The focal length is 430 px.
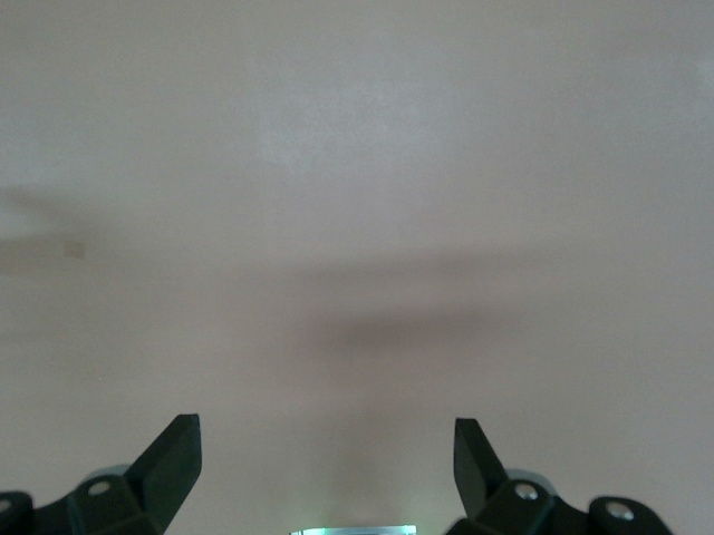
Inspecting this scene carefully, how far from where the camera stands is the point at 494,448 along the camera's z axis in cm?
63.4

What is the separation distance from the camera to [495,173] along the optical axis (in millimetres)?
556

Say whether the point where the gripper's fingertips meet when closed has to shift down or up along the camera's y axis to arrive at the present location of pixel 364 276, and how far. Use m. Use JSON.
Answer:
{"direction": "up", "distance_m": 0.049}

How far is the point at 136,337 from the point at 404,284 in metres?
0.39

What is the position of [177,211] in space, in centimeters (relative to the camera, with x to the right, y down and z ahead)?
(-24.5, -7.8, 57.9)

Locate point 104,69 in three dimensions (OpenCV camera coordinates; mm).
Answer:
(-327, -255, 546)

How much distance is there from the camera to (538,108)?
53.9 centimetres

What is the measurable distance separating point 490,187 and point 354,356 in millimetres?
295

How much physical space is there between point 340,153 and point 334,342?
25.9 centimetres

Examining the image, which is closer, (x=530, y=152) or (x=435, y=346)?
(x=530, y=152)

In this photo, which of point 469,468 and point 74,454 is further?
point 74,454

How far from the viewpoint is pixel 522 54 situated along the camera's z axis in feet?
1.73

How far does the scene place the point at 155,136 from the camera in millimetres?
561

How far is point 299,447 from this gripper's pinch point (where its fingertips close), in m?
0.53

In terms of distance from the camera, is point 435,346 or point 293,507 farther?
point 293,507

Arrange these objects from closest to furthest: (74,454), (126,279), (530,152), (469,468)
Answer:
(469,468)
(530,152)
(126,279)
(74,454)

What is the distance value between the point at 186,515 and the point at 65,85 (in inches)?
25.52

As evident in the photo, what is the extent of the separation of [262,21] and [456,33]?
0.785ft

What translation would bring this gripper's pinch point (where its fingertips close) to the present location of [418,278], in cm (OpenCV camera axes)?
(9.1, -4.8, 42.3)

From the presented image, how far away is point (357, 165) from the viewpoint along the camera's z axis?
0.56m

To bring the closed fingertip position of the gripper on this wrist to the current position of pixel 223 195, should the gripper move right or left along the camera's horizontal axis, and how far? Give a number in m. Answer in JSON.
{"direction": "left", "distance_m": 0.170}

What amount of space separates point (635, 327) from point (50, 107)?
0.84m

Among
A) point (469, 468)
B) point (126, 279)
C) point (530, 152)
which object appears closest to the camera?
point (469, 468)

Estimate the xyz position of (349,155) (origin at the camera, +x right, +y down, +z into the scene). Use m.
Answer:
(-0.013, -0.147, 0.558)

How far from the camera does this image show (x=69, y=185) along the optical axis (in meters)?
0.58

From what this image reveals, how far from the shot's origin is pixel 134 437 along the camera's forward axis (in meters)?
0.65

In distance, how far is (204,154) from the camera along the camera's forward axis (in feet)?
1.85
